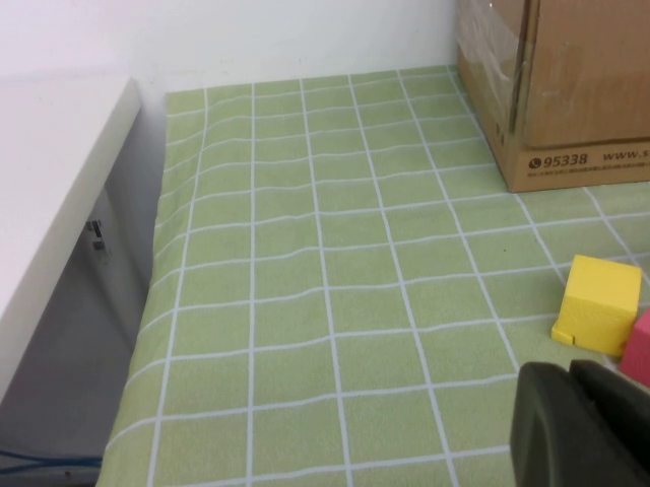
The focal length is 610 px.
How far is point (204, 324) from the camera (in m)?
0.374
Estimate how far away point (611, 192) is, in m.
0.439
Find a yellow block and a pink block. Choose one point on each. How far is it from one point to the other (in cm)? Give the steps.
Yellow block: pixel (599, 317), depth: about 32.1 cm
Pink block: pixel (638, 347), depth: about 30.8 cm
Difference across the image: about 1.9 cm
Depth difference = 32.1 - 30.8 = 1.3 cm
Total distance = sqrt(difference across the image^2 + depth difference^2) = sqrt(1.9^2 + 1.3^2) = 2.3 cm
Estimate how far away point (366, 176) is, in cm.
48.2
